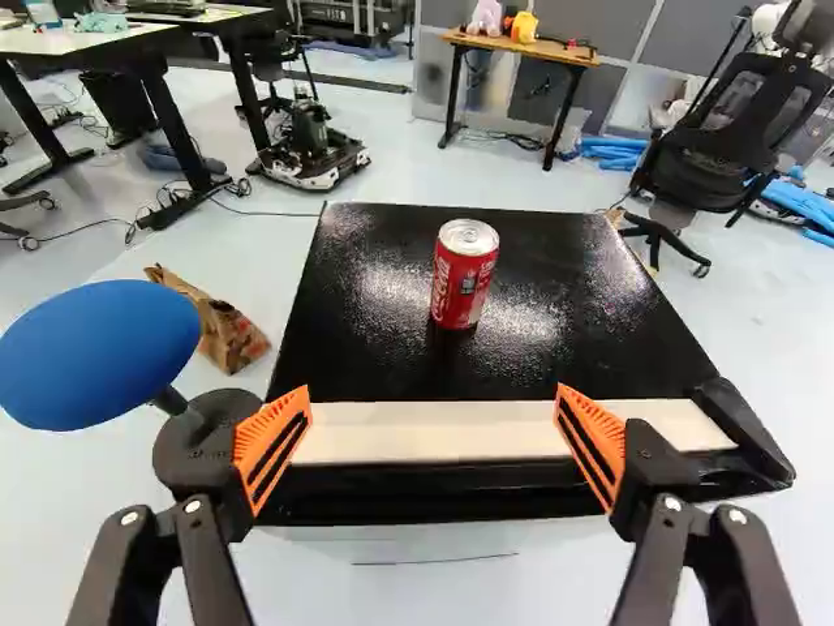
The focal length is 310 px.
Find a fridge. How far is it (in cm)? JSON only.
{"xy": [379, 344], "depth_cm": 32.6}
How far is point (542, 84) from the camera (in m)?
2.446
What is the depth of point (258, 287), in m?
1.422
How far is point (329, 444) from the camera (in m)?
0.256
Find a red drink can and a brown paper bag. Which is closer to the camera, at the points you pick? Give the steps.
Red drink can: at (465, 274), depth: about 27.8 cm
Brown paper bag: at (232, 337), depth: about 103.4 cm
Compare the depths: 27.8 < 103.4
Closer: red drink can
